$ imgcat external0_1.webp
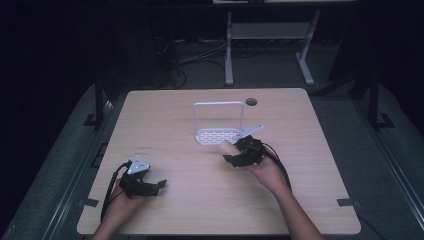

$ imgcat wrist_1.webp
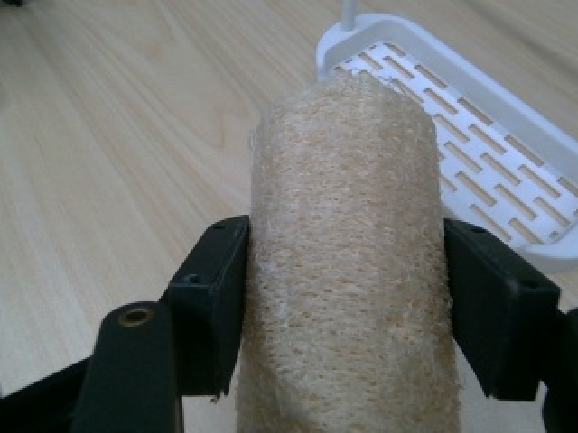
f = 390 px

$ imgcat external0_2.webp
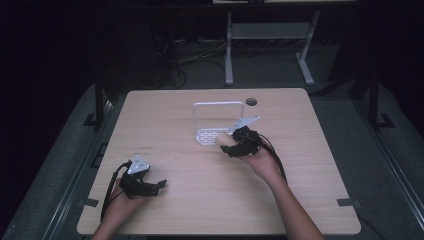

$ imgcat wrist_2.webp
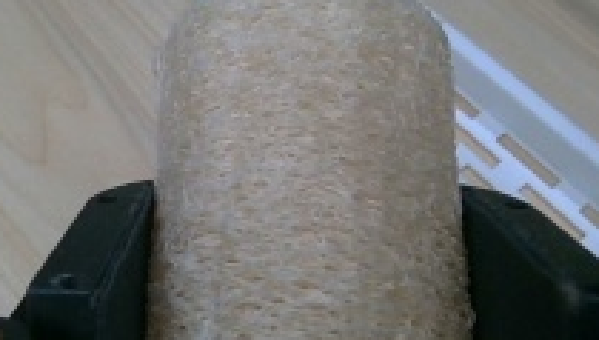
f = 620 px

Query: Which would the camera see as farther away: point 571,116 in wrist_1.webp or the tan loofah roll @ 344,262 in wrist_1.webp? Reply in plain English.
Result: I'd go with point 571,116 in wrist_1.webp.
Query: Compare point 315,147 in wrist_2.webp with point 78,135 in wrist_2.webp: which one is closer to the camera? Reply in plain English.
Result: The nearer one is point 315,147 in wrist_2.webp.
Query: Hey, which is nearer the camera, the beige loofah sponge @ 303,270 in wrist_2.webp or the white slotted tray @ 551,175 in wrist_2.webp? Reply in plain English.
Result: I'd say the beige loofah sponge.
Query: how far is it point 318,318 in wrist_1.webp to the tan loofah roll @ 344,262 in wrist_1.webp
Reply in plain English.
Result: I get 1.0 centimeters.
